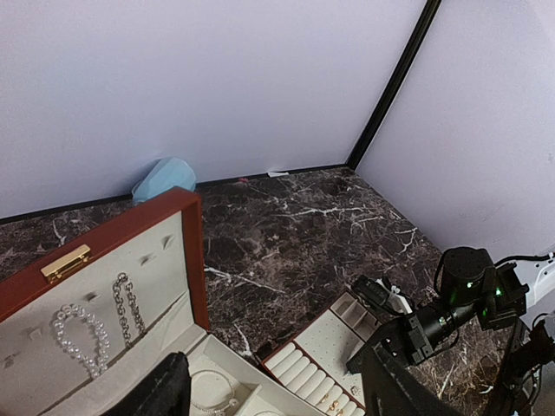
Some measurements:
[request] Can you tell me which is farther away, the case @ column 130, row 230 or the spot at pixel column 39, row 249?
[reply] It's the spot at pixel column 39, row 249.
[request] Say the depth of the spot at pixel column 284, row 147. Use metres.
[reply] Roughly 0.732m from the viewpoint.
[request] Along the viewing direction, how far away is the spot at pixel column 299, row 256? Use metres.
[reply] Depth: 0.539m.
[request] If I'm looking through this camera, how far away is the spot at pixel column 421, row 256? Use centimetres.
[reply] Somewhere near 68.2cm.
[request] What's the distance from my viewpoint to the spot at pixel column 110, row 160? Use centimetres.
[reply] The camera is 45.8cm from the spot at pixel column 110, row 160.
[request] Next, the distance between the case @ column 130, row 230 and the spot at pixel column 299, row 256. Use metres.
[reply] About 0.392m apart.
